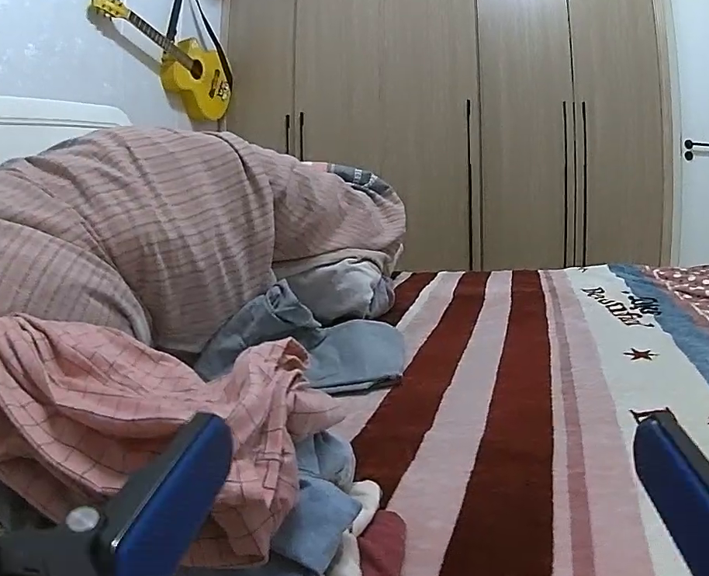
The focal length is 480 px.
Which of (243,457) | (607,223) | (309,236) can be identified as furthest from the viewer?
(607,223)

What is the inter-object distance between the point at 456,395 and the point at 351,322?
0.263m

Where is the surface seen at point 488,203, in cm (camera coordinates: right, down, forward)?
(57.5, -36.7, 198.7)

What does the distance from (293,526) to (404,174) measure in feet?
6.356

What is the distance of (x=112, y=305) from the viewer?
47.6cm

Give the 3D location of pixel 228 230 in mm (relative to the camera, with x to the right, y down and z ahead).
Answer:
(-180, -80, 657)

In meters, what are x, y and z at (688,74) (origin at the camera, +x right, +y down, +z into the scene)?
(1.823, -1.213, 1.984)

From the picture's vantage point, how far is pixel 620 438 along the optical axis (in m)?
0.417

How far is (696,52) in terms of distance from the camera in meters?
1.930

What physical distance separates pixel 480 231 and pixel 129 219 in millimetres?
1724

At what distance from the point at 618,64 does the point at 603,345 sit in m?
1.631

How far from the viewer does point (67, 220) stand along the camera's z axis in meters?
0.452

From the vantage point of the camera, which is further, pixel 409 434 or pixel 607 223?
pixel 607 223

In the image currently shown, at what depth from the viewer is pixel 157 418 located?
0.202m

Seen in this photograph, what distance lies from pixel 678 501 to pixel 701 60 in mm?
2945

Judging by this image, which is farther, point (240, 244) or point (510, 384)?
point (240, 244)

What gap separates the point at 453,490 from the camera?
38.1 cm

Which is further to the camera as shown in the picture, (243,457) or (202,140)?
(202,140)

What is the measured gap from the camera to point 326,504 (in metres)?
0.256

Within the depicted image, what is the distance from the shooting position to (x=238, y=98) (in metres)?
2.243

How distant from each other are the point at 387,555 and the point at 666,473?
0.826ft

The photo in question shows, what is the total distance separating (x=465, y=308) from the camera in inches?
38.26

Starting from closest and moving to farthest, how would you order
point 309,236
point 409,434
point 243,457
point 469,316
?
point 243,457 → point 409,434 → point 309,236 → point 469,316
